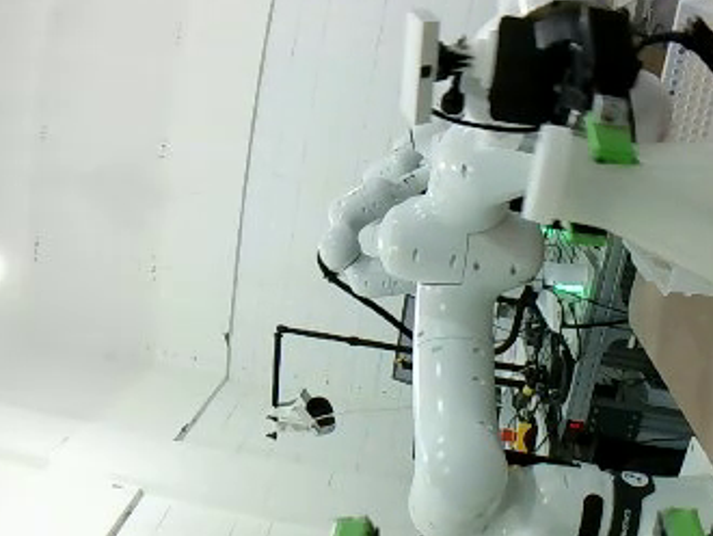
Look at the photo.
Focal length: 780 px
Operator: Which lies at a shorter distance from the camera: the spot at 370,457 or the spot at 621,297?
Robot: The spot at 621,297, it seems.
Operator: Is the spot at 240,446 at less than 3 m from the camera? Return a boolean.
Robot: false
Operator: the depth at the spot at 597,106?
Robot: Somewhere near 0.39 m.
